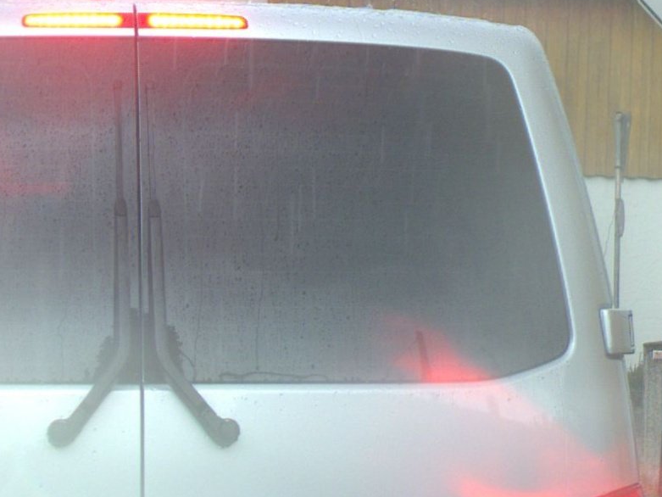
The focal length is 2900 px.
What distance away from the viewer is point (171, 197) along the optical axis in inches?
186

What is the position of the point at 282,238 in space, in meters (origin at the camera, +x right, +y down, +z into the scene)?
(-0.08, -0.02, 4.70)

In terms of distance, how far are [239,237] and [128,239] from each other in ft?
0.62

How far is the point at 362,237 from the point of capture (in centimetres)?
471

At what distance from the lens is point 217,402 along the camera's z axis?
468 cm

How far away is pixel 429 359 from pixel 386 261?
17 centimetres

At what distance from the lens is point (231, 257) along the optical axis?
4.69m

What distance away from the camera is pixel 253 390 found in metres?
4.73

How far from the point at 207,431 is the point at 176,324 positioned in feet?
0.66

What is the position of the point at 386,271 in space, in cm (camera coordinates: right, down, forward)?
(9, 4, 481)

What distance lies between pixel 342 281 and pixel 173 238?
0.95ft

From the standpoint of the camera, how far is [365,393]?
4.76 metres

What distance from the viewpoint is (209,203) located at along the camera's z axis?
186 inches

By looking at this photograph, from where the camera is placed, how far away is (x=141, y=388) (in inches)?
184

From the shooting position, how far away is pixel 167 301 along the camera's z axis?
186 inches

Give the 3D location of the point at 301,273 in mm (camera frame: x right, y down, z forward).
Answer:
(-50, 41, 4784)
